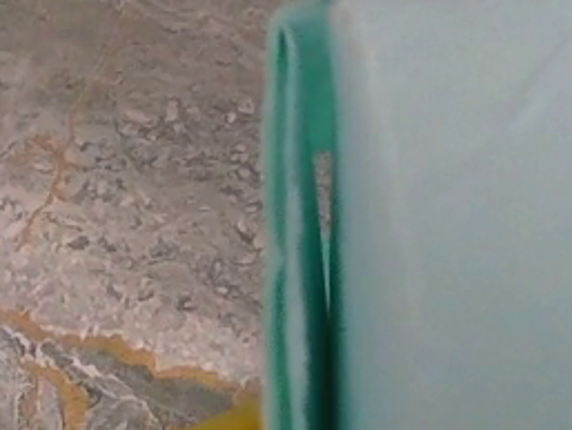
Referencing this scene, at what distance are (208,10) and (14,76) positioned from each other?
0.122 feet

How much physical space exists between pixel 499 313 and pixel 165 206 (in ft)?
0.387

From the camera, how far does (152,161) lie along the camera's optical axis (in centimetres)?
16.3

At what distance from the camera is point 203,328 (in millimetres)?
168

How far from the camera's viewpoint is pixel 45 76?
0.159 metres

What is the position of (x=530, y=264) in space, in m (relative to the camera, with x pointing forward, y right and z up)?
(0.052, 0.015, -0.003)

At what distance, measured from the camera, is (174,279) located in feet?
0.544

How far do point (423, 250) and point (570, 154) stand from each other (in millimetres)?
11

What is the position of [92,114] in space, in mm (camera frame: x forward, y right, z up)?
(161, -35, 19)

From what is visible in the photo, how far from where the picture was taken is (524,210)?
0.053m

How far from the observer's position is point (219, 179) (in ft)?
0.543

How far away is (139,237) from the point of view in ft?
0.539

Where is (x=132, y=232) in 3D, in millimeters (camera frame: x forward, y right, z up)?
(164, -28, -3)

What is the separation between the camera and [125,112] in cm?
16.2

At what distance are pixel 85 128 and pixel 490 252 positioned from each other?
120 millimetres

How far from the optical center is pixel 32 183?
16.1 centimetres
